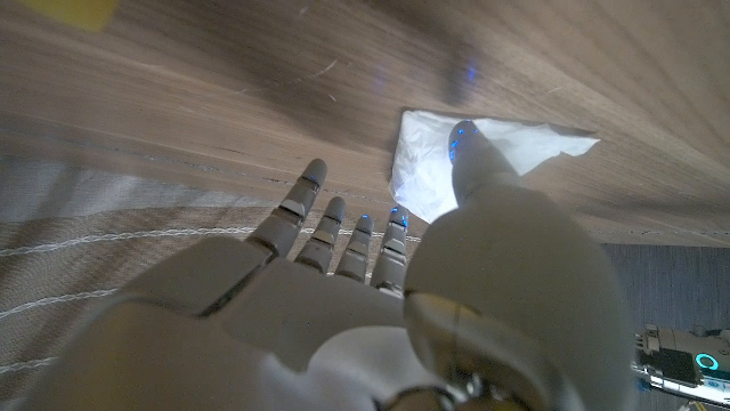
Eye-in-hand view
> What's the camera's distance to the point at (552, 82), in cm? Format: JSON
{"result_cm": 10.9}
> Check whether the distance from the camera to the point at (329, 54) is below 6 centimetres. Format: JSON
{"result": false}
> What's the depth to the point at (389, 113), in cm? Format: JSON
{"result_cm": 15.5}
